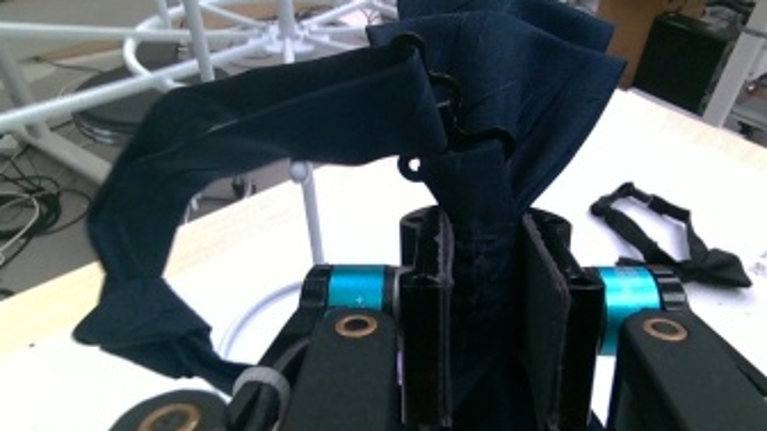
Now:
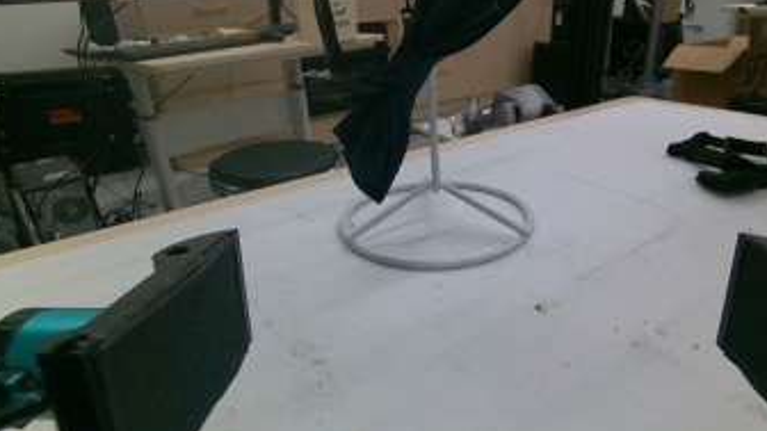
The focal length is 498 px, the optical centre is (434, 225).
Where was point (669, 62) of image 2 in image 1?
out of view
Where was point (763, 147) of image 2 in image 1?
[686, 215]
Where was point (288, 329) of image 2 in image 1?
out of view
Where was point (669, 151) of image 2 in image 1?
[593, 209]
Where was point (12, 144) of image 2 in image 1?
out of view
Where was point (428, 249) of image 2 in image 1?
hidden
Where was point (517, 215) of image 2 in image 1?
hidden
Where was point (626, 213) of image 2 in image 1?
hidden
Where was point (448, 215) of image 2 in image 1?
hidden
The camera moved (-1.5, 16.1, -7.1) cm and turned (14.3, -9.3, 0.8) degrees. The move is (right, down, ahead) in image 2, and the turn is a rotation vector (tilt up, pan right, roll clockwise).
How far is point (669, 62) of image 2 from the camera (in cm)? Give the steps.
Same point in image 1: out of view, so can't triangulate
Depth by eye ≈ 209.0 cm
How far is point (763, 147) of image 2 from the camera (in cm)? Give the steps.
Same point in image 1: (686, 215)
Lens distortion: small
Corrected for the turn = (686, 215) rotated by (-14.3, 9.3, -0.8) degrees = (808, 343)
Parallax in y = 343 − 147 = 196 px
Pixels from centre = 343 − 225 = 118 px
Depth = (focal length × move down − pixels from centre × move ahead) ÷ parallax = (498 × 16.1 − 118 × (-7.1)) ÷ 196 = (8017.8 − (-837.8)) ÷ 196 = 8855.6 ÷ 196 = 45.2 cm
